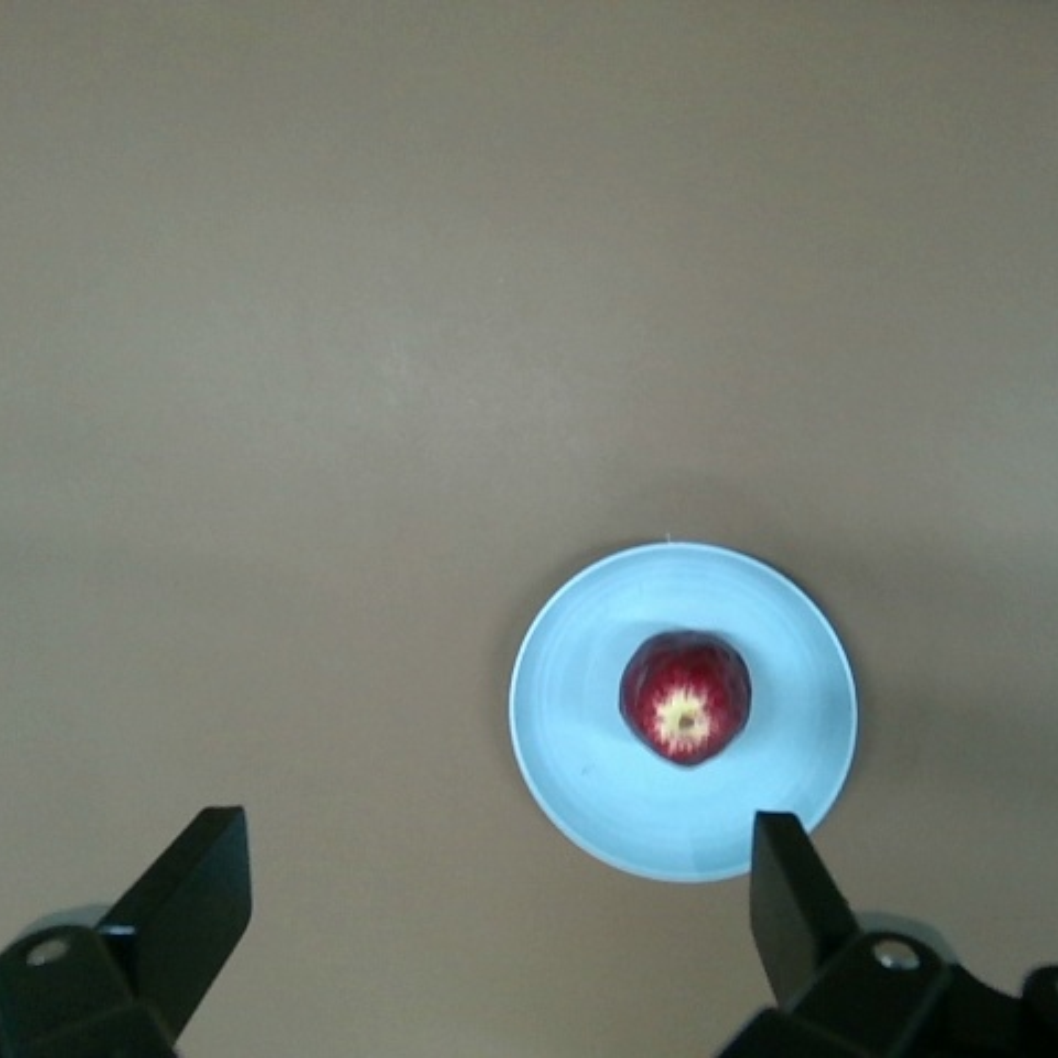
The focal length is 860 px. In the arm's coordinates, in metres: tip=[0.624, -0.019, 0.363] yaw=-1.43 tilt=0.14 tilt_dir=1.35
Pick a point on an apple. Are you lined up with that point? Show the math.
Apple: pixel (686, 684)
Going straight down, the gripper lands at: (616, 619)
Offset right in the picture ≈ 0.040 m
Offset up in the picture ≈ -0.023 m
Picture right, in the arm's axes = (cos(yaw), sin(yaw)) = (cos(-1.43), sin(-1.43)) = (0.140, -0.990)
Picture up, in the arm's axes = (-sin(yaw), cos(yaw)) = (0.990, 0.140)
Move = offset right · picture right + offset up · picture up = 0.040 · (0.140, -0.990) + (-0.023) · (0.990, 0.140) = (-0.017, -0.043) m
New position = tip + move = (0.624, -0.019) + (-0.017, -0.043) = (0.607, -0.062) m
Distance to move = √((-0.017)² + (-0.043)²) = 0.046 m
Lined up (within 0.02 m)? 0.046 ≥ 0.02, so no
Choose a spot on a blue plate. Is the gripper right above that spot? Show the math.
Blue plate: pixel (662, 821)
Going straight down, the gripper lands at: (616, 619)
Offset right in the picture ≈ 0.026 m
Offset up in the picture ≈ -0.122 m
Picture right, in the arm's axes = (cos(yaw), sin(yaw)) = (cos(-1.43), sin(-1.43)) = (0.140, -0.990)
Picture up, in the arm's axes = (-sin(yaw), cos(yaw)) = (0.990, 0.140)
Move = offset right · picture right + offset up · picture up = 0.026 · (0.140, -0.990) + (-0.122) · (0.990, 0.140) = (-0.117, -0.043) m
New position = tip + move = (0.624, -0.019) + (-0.117, -0.043) = (0.507, -0.062) m
Distance to move = √((-0.117)² + (-0.043)²) = 0.125 m
Lined up (within 0.02 m)? 0.125 ≥ 0.02, so no
